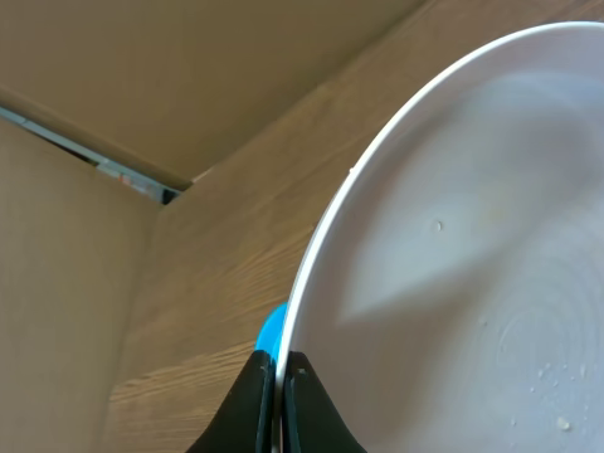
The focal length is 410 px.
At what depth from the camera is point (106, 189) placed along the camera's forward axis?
83.6cm

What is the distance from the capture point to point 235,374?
18.78 inches

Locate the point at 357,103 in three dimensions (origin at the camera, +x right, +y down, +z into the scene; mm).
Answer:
(73, -162, 545)

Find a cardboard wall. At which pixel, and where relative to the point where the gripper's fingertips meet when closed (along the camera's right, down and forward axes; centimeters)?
(0, 252), offset (-50.3, 0.9, 56.1)

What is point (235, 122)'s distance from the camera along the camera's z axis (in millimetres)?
731

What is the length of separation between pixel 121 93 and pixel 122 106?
0.094 feet

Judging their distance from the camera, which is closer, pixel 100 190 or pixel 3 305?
pixel 3 305

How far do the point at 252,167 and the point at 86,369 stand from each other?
452 millimetres

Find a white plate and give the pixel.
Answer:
(503,252)

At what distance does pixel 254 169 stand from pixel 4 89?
474mm

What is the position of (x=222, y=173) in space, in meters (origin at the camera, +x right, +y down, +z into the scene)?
(-0.150, -0.099, 0.754)

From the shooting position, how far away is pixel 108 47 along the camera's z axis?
0.605 metres

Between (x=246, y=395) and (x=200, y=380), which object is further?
(x=200, y=380)

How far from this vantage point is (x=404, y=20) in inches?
21.80

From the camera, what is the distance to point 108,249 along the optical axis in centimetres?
79.1

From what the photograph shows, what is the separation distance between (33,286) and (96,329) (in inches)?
5.12

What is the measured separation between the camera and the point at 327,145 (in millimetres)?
552

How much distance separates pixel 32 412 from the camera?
24.12 inches

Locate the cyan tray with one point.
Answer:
[271, 330]

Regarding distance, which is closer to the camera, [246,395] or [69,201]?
[246,395]
